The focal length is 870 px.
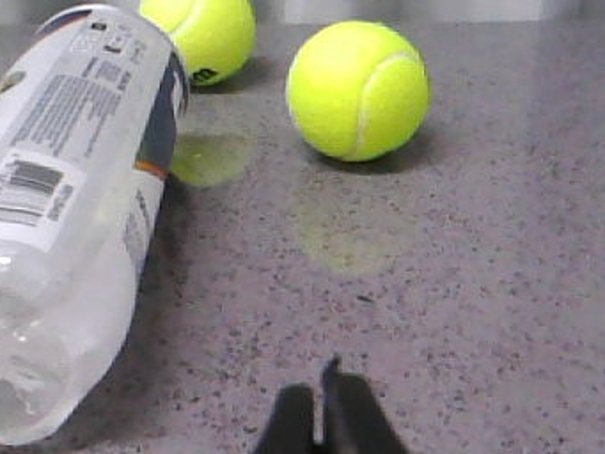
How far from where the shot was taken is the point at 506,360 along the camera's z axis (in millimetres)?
289

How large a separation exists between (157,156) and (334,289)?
81 millimetres

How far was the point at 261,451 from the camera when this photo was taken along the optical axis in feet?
0.308

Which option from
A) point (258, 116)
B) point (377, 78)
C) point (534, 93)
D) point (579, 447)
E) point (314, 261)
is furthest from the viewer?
point (534, 93)

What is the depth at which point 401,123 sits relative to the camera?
0.400 meters

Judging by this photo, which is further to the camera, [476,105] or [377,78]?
[476,105]

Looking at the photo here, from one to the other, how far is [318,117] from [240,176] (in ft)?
0.151

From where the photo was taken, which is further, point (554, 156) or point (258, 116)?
point (258, 116)

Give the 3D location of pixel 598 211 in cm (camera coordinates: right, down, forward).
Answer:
(12.9, -0.7, 38.0)

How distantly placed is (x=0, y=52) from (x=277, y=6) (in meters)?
0.204

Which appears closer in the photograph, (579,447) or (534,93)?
(579,447)

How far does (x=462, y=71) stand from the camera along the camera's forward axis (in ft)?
1.777

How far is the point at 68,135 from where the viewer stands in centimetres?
27.7

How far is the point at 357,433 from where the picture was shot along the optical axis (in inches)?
3.81

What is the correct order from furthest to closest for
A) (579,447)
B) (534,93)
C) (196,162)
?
(534,93) → (196,162) → (579,447)

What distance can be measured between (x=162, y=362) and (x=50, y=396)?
5.0 cm

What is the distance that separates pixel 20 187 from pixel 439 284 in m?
0.157

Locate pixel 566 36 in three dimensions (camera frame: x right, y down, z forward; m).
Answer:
(0.185, -0.133, 0.609)

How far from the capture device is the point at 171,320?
308 millimetres

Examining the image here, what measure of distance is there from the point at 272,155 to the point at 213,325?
0.467 ft

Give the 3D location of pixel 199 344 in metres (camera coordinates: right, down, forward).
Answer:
(-0.035, 0.040, 0.296)

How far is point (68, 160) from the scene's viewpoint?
0.268 metres

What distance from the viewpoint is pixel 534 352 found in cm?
29.4
